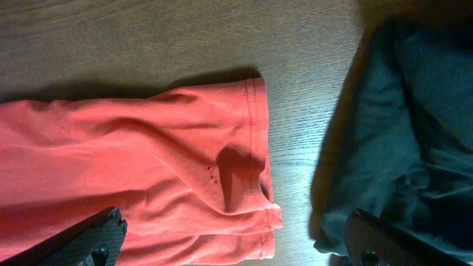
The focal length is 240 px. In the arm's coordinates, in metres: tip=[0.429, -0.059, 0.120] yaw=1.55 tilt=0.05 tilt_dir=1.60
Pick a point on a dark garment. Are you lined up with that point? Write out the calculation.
Dark garment: at (403, 174)
Where the gripper would land: (228, 117)
Error right in the image ≈ 0.154 m
Error up in the image ≈ -0.049 m
Image right, in the arm's axes = (cos(yaw), sin(yaw)) = (cos(1.55), sin(1.55)) = (0.021, 1.000)
Image up, in the arm's axes = (-sin(yaw), cos(yaw)) = (-1.000, 0.021)
Move = error right · image right + error up · image up = 0.154 · (0.021, 1.000) + (-0.049) · (-1.000, 0.021) = (0.052, 0.153) m
Goal = tip + move = (0.429, -0.059) + (0.052, 0.153) = (0.481, 0.094) m
Length of the move = √(0.052² + 0.153²) = 0.162 m
Lined up (within 0.02 m)? 0.162 ≥ 0.02, so no
